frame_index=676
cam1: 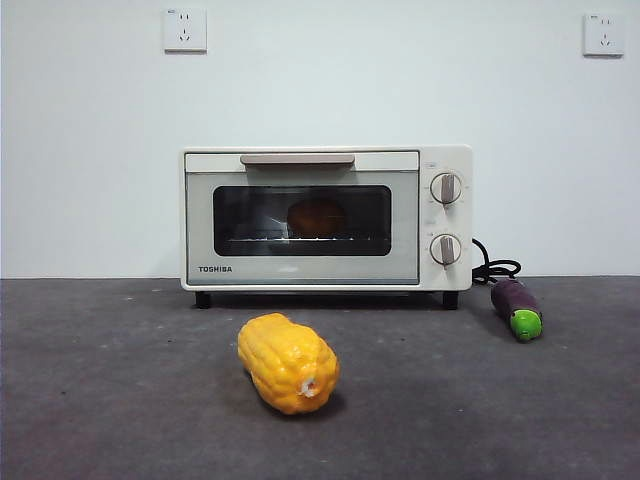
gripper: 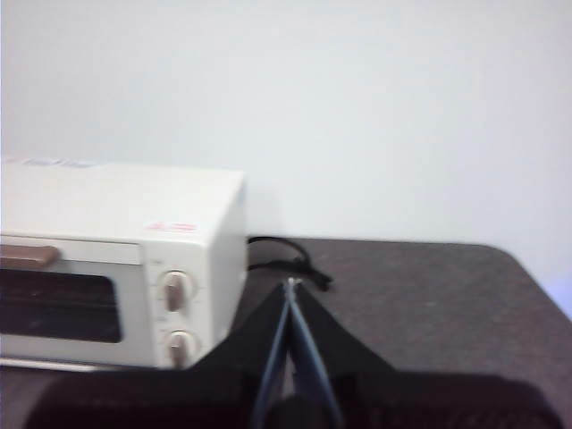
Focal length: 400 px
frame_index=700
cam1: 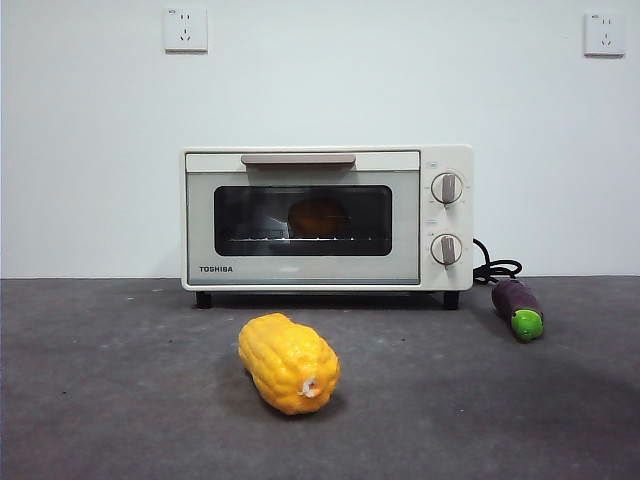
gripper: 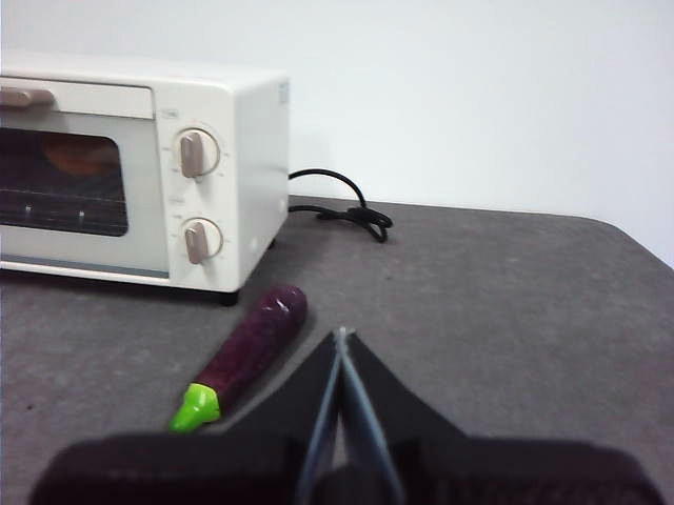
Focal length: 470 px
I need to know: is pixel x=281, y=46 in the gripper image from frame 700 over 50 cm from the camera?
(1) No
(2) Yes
2
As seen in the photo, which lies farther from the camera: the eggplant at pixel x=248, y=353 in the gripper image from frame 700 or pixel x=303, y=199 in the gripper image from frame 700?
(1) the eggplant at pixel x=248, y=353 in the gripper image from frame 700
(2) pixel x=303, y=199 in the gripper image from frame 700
2
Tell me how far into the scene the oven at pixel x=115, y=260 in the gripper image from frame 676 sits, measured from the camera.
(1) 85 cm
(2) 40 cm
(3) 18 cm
2
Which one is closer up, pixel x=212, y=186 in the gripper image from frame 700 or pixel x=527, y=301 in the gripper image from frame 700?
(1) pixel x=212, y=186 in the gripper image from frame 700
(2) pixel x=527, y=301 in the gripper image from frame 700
1
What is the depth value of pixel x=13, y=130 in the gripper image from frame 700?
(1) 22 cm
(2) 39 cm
2
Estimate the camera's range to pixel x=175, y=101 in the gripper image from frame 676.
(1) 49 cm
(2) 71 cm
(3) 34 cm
2
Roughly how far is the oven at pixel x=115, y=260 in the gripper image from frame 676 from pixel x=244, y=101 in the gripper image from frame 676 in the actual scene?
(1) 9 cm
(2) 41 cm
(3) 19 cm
2
